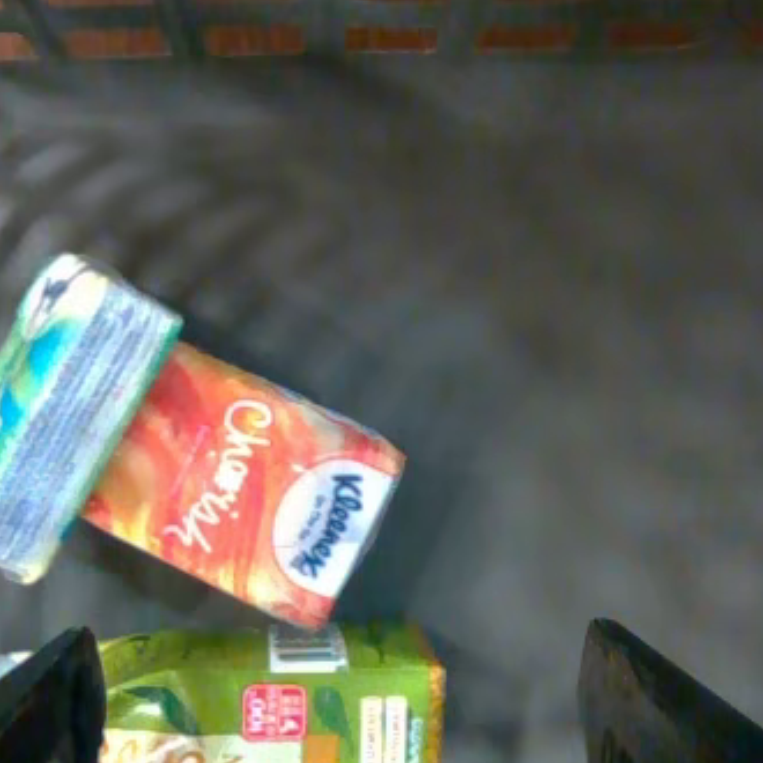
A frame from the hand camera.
Q1. Which way along the left-right axis of the frame is the hand from the green packet @ 280,720?
A1. right

Q2. What's the vertical direction in the image for the gripper to retreat from the green packet @ 280,720?
A2. up

Q3. Tell me if the fingertips are on the left or right side of the orange packet @ 248,479 as seen in the image.
A3. right

Q4. In this photo, which way must the orange packet @ 248,479 travel vertically to reach the green packet @ 280,720: up or down?
A4. down

